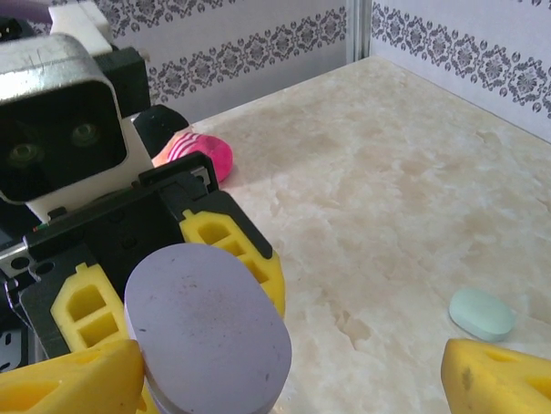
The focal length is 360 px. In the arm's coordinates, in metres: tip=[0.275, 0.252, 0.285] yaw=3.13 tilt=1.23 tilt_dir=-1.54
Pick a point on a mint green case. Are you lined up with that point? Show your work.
Mint green case: at (483, 314)
Going straight down, the gripper lands at: (296, 369)
Error right in the image ~ 0.162 m
Error up in the image ~ 0.140 m
Image right, in the arm's axes = (cos(yaw), sin(yaw)) = (cos(3.13), sin(3.13)) = (-1.000, 0.012)
Image up, in the arm's axes = (-sin(yaw), cos(yaw)) = (-0.012, -1.000)
Move = error right * image right + error up * image up = 0.162 * (-1.000, 0.012) + 0.140 * (-0.012, -1.000) = (-0.164, -0.138) m
Goal = tip + move = (0.275, 0.252) + (-0.164, -0.138) = (0.111, 0.114) m
Distance to move = sqrt((-0.164)**2 + (-0.138)**2) = 0.214 m
Lined up (within 0.02 m)? 0.214 >= 0.02, so no
